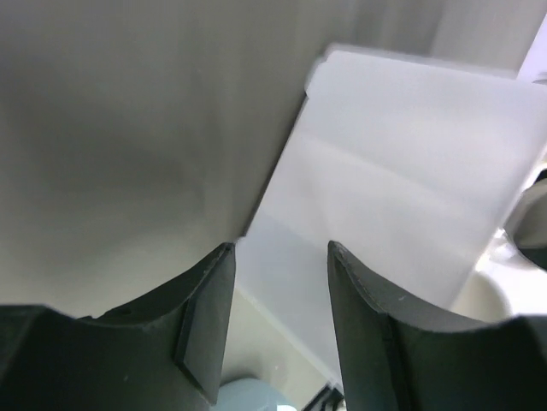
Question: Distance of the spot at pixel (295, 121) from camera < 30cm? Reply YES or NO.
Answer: YES.

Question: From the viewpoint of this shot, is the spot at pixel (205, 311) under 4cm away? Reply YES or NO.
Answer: NO.

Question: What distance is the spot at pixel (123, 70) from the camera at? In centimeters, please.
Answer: 10.3cm.

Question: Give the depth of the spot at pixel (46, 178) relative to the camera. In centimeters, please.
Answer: 10.1cm.

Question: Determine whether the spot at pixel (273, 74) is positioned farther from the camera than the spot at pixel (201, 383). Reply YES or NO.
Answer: YES.

